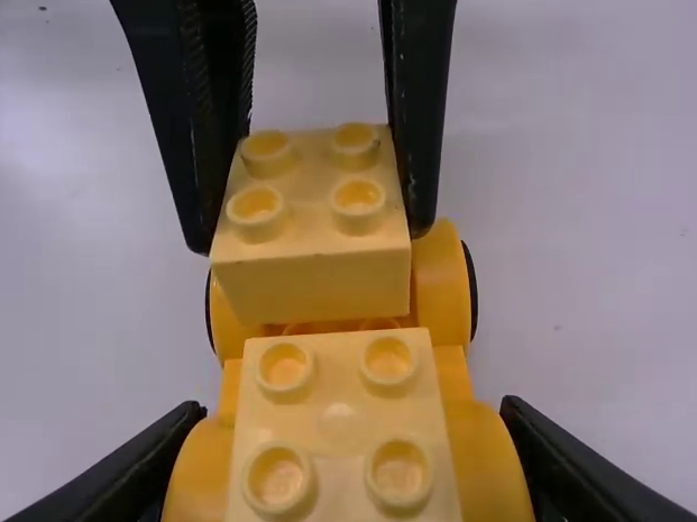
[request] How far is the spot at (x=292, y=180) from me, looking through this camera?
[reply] About 0.081 m.
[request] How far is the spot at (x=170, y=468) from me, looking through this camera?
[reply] About 0.076 m.
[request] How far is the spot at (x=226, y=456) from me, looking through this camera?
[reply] About 0.072 m.
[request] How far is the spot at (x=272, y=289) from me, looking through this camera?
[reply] About 0.077 m.
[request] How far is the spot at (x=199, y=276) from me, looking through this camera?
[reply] About 0.137 m.
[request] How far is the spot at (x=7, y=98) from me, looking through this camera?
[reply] About 0.219 m.
